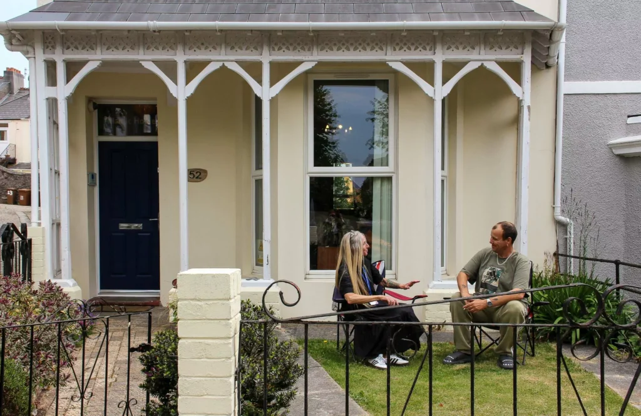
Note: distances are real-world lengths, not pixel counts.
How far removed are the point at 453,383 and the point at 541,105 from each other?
4226 millimetres

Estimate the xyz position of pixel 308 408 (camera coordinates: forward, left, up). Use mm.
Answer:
(3791, 82, -1409)

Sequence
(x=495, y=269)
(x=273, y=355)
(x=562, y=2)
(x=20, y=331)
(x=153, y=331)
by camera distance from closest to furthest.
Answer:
(x=273, y=355) → (x=20, y=331) → (x=495, y=269) → (x=153, y=331) → (x=562, y=2)

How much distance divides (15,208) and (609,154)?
14602 millimetres

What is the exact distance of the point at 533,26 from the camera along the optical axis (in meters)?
5.74

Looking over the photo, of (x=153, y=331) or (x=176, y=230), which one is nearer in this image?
(x=153, y=331)

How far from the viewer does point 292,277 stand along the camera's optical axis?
6.64m

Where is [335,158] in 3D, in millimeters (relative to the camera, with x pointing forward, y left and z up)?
(6770, -185, 626)

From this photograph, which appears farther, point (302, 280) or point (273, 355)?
point (302, 280)

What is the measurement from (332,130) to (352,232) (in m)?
2.23

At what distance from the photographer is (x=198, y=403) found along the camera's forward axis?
9.45ft

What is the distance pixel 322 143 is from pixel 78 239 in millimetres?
3544

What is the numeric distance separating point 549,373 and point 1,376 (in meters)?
4.13

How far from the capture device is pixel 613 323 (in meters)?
2.92

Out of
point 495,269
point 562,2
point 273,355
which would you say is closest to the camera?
point 273,355

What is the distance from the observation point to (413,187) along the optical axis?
6590 mm

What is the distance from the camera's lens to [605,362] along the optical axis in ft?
16.3

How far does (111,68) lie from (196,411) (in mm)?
5551

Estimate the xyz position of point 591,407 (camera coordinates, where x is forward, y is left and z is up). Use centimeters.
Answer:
(387, -195, -144)

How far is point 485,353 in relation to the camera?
5.19 meters

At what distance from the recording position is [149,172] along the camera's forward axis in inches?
304

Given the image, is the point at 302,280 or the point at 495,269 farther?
the point at 302,280

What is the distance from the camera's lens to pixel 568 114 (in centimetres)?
730
